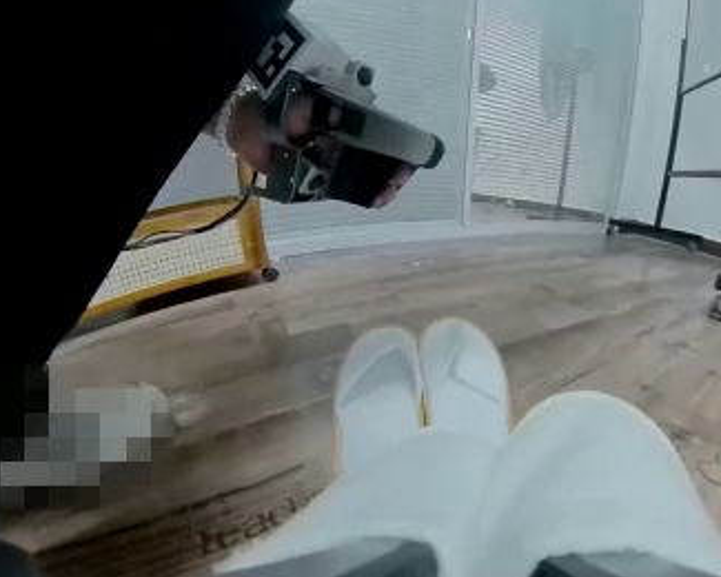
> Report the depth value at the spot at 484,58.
Approx. 43.7 inches.
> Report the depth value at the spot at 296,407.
Approx. 13.7 inches.
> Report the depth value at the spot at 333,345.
Approx. 18.9 inches.
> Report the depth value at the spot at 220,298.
Approx. 30.3 inches.
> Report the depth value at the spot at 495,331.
Approx. 18.2 inches.
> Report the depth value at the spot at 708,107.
Approx. 44.9 inches.
